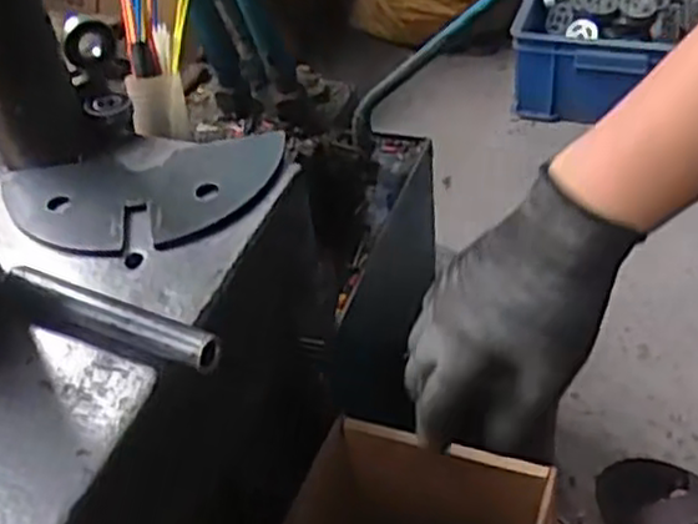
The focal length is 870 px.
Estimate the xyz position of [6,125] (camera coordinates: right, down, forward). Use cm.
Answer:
(-23.1, -9.2, 58.9)

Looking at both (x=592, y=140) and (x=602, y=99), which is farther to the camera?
(x=602, y=99)

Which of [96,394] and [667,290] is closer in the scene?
[96,394]

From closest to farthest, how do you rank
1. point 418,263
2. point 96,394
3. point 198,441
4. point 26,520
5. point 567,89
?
point 26,520
point 96,394
point 198,441
point 418,263
point 567,89

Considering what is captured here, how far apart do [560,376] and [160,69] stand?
16.70 inches

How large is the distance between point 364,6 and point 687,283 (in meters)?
0.796

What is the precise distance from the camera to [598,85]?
1.316 metres

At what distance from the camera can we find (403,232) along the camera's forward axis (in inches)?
32.36

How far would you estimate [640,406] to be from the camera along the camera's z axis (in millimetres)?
979

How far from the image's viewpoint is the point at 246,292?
2.203 ft

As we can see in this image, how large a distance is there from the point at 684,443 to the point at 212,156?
2.056ft

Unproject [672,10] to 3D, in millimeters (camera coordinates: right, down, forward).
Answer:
(496, -385, 1338)

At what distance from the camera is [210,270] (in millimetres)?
525

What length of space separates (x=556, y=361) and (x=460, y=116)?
3.343 ft

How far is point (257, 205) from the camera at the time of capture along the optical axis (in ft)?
1.829

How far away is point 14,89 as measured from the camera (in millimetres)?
577

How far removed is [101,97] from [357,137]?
223 mm

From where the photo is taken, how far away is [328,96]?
32.21 inches

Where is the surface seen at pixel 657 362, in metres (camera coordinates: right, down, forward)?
(0.364, 0.119, 1.030)

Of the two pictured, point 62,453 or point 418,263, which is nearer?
point 62,453

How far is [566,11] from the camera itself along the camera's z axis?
4.535 ft

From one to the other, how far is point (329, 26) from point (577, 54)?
1.922 ft

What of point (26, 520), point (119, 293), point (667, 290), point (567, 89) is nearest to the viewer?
point (26, 520)
